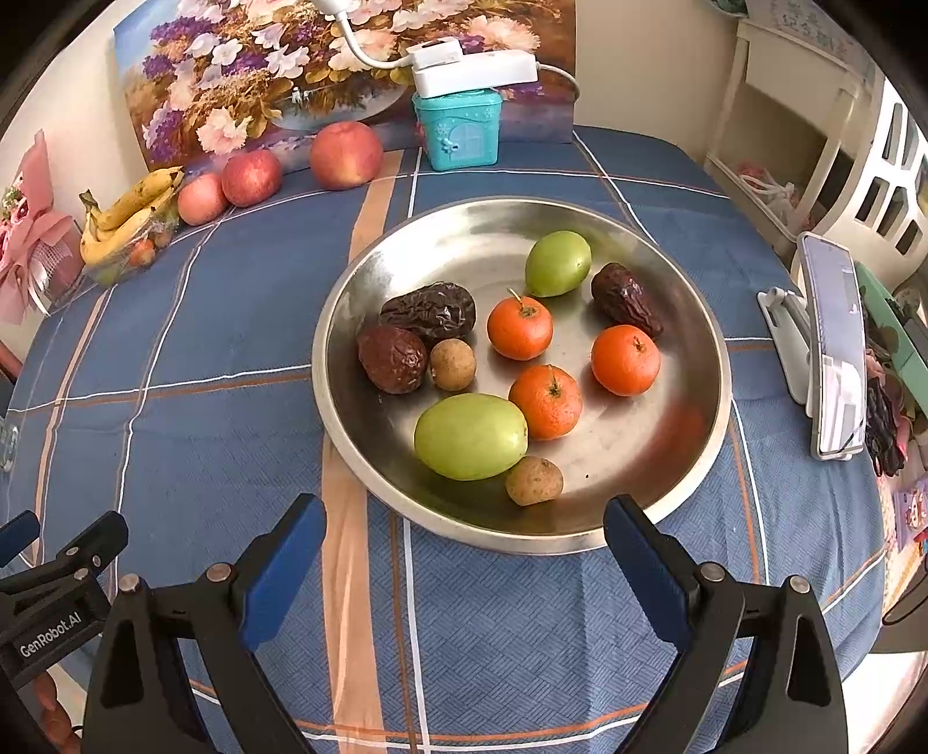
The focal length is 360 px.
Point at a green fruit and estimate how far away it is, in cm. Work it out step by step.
Position in the image: (471, 435)
Opposite edges: (414, 437), (527, 437)
Apparent size = 527 - 414 = 113 px
True size: about 4.8 cm
Distance = focal length * true size / apparent size = 360 * 4.8 / 113 = 15.3 cm
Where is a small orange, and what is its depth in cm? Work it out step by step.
Position in the image: (546, 394)
Opposite edges: (528, 367), (567, 433)
Apparent size = sqrt((567 - 528)^2 + (433 - 367)^2) = 77 px
True size: about 3.5 cm
Distance = focal length * true size / apparent size = 360 * 3.5 / 77 = 16.4 cm
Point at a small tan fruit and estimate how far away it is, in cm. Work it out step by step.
Position in the image: (533, 480)
Opposite edges: (528, 456), (539, 502)
Apparent size = sqrt((539 - 528)^2 + (502 - 456)^2) = 47 px
True size: about 2.1 cm
Distance = focal length * true size / apparent size = 360 * 2.1 / 47 = 16.1 cm
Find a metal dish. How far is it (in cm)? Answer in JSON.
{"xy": [652, 446], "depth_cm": 16.6}
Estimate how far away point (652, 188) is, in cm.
28.6
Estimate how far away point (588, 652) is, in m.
0.124
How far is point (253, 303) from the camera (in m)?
0.231
